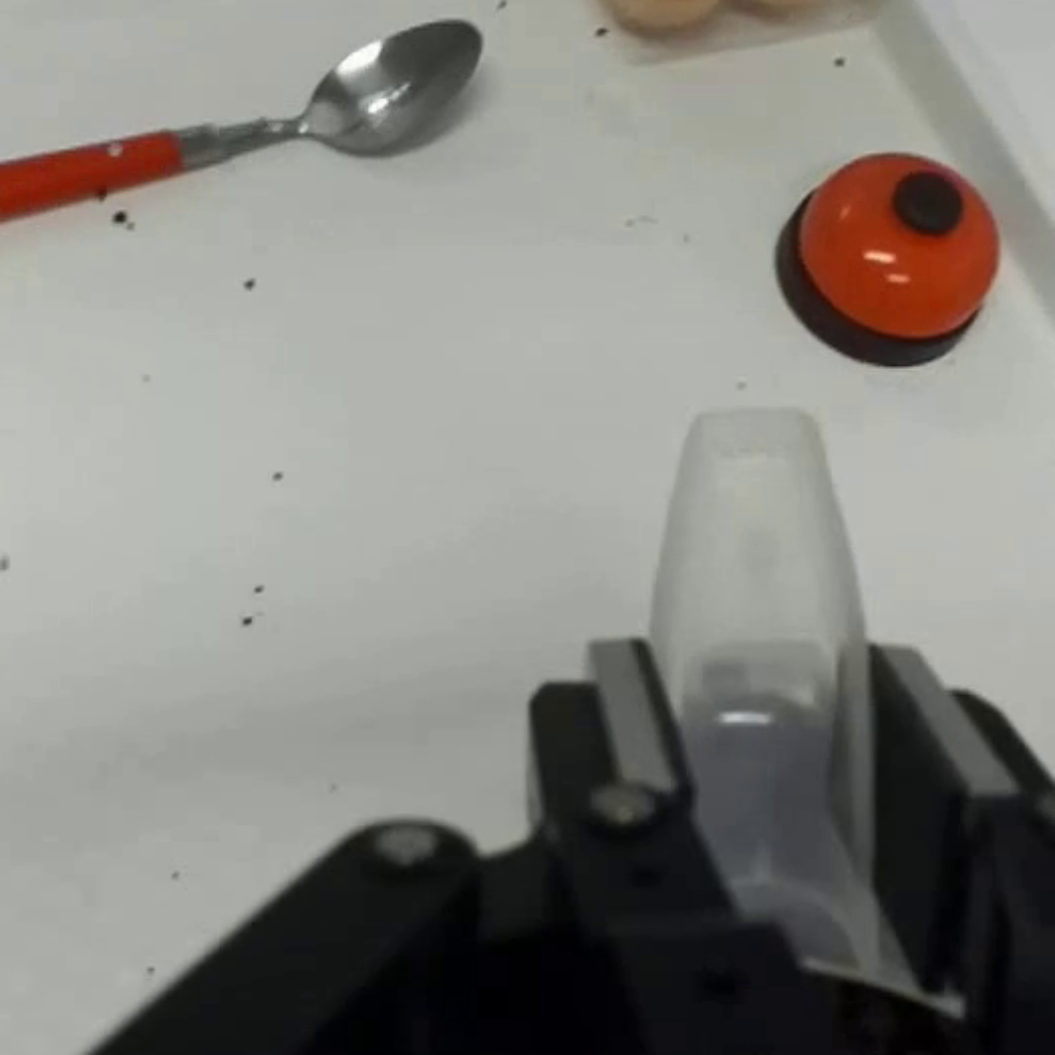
With x increasing rightward, is the step dx from the image centre to the white tray at (160, 540) positive?
no
Would the orange bell appear on the right or left if this photo were shown unmirrored?
right
